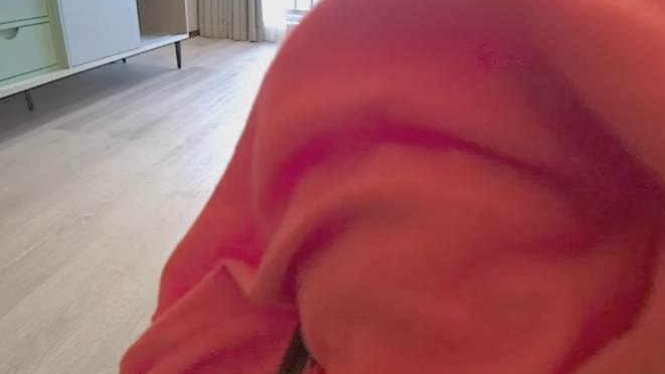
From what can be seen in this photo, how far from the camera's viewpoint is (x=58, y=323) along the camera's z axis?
32.61 inches

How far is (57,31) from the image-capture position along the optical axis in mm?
1655

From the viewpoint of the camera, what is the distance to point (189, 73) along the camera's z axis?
2.497 metres

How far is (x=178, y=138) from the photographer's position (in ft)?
5.498

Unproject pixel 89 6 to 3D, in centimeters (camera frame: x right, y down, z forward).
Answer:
(-83.1, -61.3, 177.1)

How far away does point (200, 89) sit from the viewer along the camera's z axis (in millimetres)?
2242

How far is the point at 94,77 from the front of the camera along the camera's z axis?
2.289m

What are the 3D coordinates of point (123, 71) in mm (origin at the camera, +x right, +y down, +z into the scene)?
(-987, -538, 2428)

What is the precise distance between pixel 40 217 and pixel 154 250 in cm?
32.1

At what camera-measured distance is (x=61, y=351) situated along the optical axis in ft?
2.512

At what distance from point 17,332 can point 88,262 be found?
21.3cm

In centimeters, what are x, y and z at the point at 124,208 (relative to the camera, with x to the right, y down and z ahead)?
(-50.4, 5.5, 121.2)

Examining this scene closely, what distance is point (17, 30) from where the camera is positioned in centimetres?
150.5

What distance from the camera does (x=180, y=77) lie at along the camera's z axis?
2.411 meters
